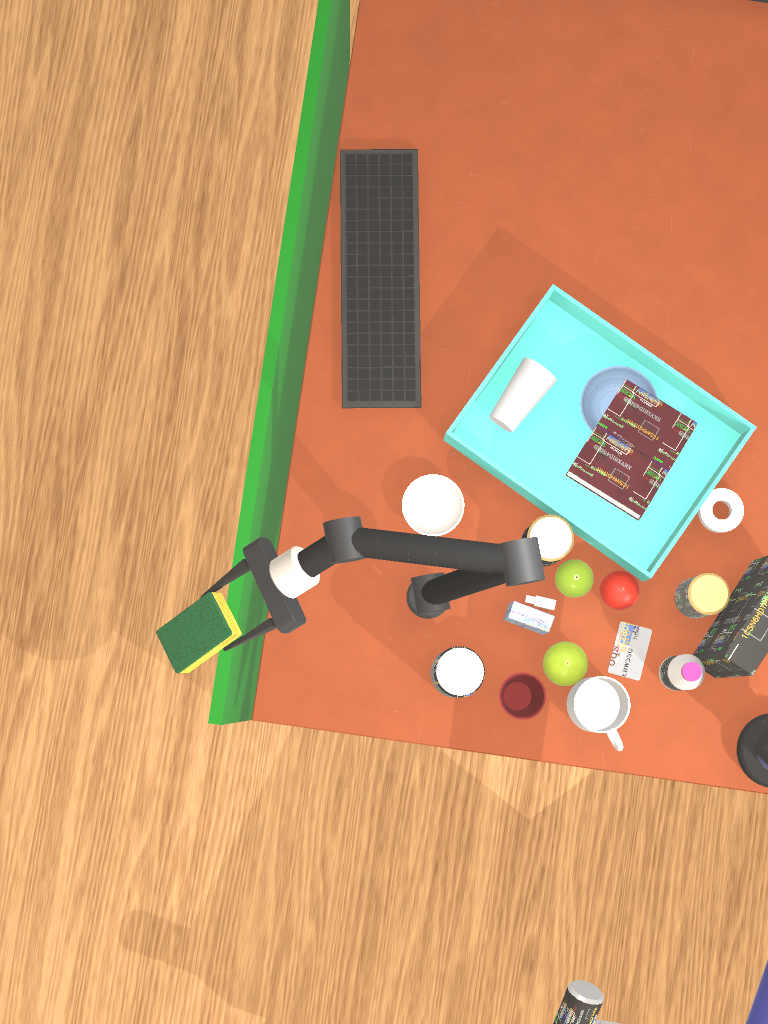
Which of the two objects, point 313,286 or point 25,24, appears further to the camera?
point 25,24

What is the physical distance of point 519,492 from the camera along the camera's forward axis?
2.87m

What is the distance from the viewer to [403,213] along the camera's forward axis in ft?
9.56

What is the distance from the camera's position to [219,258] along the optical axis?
3741 mm

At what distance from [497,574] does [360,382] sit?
585 millimetres

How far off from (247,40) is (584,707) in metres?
1.75

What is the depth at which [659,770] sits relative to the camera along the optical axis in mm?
2840

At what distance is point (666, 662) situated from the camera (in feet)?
9.23

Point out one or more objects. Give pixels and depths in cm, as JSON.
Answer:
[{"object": "mug", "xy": [599, 706], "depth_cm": 284.5}]

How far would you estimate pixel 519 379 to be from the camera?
2843 mm

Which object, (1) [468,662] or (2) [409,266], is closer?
(1) [468,662]

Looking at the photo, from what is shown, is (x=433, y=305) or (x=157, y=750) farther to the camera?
(x=157, y=750)

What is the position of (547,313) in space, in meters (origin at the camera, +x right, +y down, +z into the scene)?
(0.270, -0.328, 2.914)

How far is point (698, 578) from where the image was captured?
2752 millimetres

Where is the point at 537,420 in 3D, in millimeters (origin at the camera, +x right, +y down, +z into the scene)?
(252, -150, 2894)

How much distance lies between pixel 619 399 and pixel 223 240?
1229 millimetres

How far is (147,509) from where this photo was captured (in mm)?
3680

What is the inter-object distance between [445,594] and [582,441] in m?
0.42
